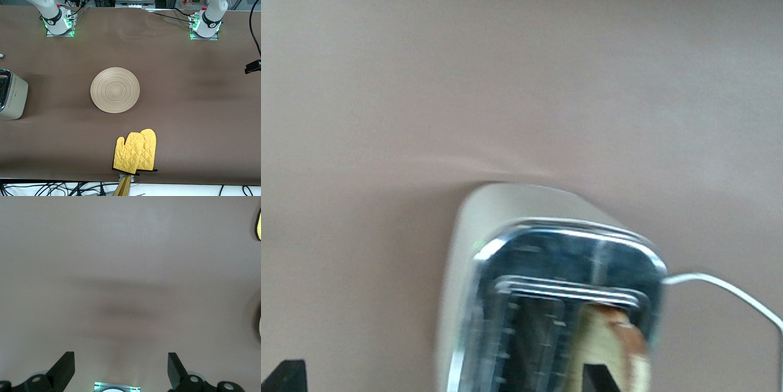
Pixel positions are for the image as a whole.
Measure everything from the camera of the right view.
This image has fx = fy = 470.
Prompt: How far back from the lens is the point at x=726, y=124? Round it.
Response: 54 cm.

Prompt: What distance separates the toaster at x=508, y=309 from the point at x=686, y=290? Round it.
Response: 31 cm.

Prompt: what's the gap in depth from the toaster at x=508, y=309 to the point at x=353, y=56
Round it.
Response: 11 cm.

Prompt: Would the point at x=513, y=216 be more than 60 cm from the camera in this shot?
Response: No.

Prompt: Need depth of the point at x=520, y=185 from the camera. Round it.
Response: 50 cm.

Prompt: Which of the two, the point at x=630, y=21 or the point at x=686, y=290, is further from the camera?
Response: The point at x=686, y=290.

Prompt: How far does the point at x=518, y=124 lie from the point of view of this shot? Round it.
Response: 50 cm.

